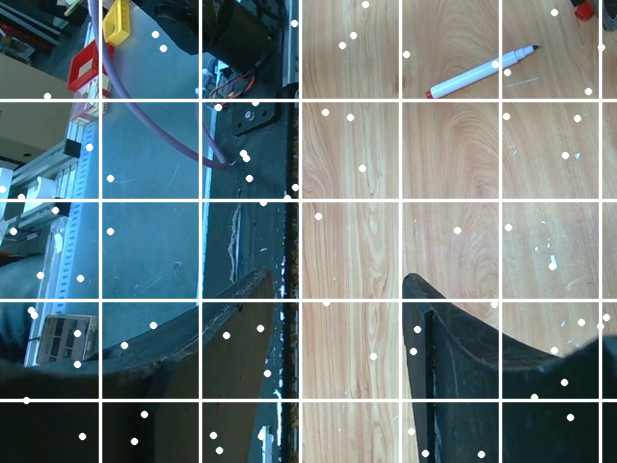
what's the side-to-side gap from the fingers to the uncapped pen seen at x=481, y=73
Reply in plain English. 10.3 centimetres to the right, more or less.
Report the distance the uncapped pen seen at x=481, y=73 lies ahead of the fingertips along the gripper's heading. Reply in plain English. The uncapped pen seen at x=481, y=73: 21.0 centimetres.
